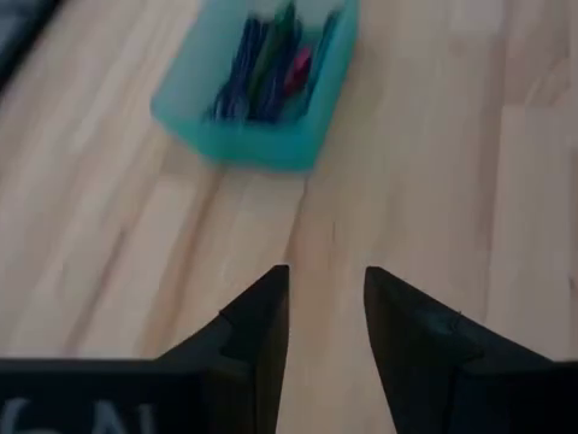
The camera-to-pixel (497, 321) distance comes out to 25.3 cm.
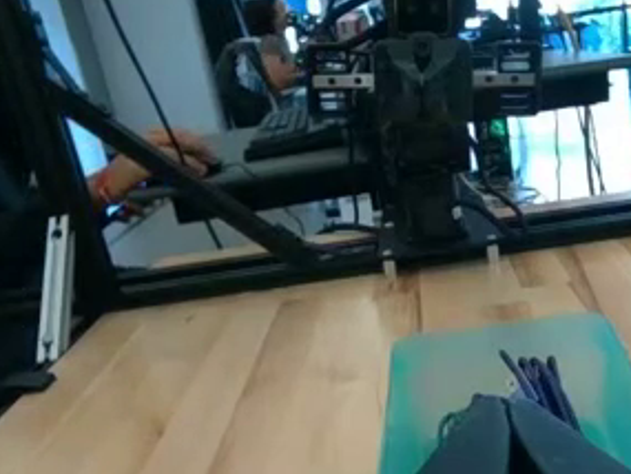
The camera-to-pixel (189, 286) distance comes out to 78.5 cm.
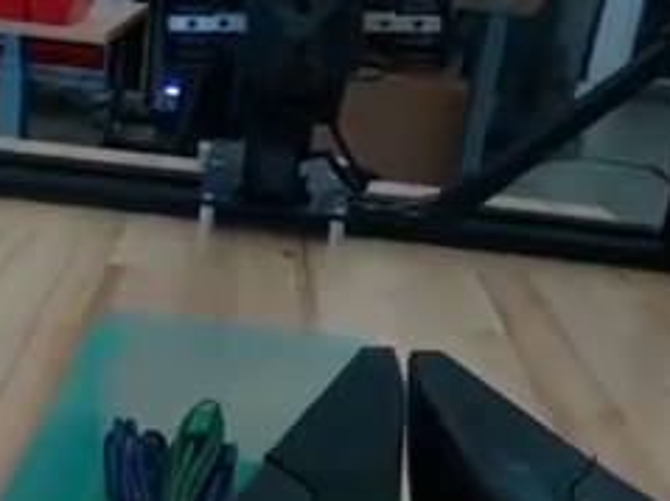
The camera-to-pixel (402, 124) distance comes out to 243.7 cm.
